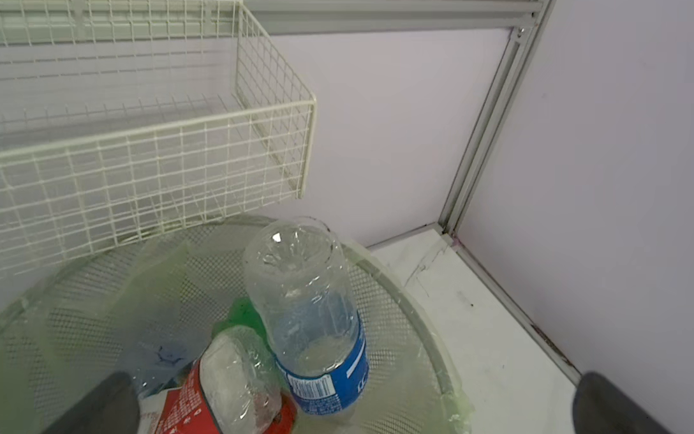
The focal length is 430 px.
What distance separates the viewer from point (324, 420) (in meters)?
0.312

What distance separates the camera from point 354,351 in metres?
0.289

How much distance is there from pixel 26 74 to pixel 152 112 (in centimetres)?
9.7

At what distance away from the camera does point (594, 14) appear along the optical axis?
0.531 metres

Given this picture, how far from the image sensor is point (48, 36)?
0.306 meters

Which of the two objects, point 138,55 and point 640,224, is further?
point 640,224

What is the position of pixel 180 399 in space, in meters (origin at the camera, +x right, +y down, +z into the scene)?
(-0.096, 0.096, 0.269)

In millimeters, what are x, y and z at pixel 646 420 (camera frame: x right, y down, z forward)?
(54, 33, 81)

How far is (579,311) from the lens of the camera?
2.220ft

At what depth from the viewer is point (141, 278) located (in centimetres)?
30.0

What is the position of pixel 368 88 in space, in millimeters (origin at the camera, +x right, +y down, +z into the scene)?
(27, -154, 528)

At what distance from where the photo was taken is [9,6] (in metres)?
0.283

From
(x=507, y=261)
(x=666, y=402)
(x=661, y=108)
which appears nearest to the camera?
(x=661, y=108)

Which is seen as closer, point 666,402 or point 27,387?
point 27,387

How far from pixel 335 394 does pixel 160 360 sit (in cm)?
13.0

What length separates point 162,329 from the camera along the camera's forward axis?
325 millimetres

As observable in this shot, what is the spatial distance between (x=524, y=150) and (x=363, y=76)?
320mm

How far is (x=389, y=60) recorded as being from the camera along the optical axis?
20.28 inches

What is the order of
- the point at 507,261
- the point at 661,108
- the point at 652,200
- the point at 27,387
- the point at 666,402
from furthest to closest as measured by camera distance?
the point at 507,261 → the point at 666,402 → the point at 652,200 → the point at 661,108 → the point at 27,387

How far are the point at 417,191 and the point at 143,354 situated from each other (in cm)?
51.2

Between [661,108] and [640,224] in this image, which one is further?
[640,224]

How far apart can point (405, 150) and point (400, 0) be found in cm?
24.1

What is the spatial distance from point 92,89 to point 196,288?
0.595 feet
